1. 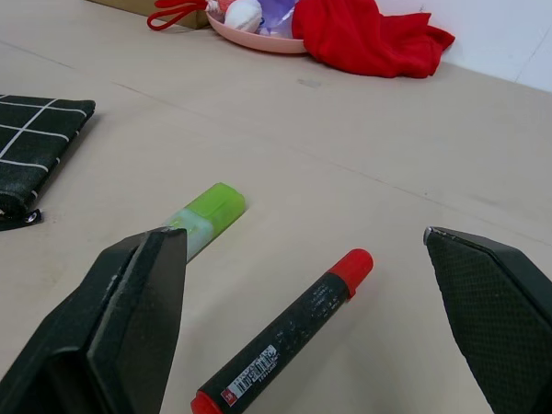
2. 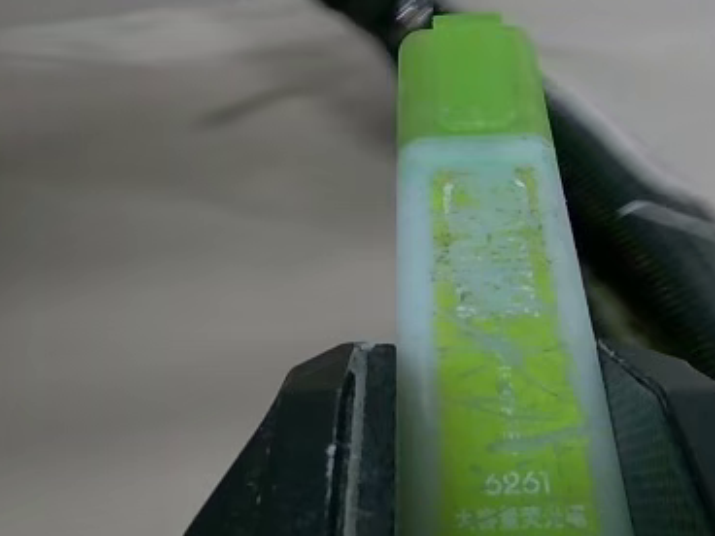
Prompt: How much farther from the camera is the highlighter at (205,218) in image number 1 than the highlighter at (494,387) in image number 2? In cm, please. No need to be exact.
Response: 13 cm

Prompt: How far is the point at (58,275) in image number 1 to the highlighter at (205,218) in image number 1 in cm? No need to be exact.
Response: About 8 cm

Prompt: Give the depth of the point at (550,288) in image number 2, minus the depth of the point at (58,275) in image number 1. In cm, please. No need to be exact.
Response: -9 cm

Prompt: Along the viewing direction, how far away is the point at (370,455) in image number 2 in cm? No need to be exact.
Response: About 7 cm

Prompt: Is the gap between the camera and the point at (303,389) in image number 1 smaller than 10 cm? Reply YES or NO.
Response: NO

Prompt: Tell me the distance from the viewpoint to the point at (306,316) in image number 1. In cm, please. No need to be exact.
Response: About 16 cm

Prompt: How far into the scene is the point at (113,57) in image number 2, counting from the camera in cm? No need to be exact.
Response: About 34 cm

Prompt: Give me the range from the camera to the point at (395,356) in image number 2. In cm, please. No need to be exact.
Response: About 9 cm

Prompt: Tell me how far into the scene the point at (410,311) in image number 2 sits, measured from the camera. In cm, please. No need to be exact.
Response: About 9 cm

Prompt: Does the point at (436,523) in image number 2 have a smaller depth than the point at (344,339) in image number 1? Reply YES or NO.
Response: YES

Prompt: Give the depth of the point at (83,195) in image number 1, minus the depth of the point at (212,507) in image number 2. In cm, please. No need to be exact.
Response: 16 cm

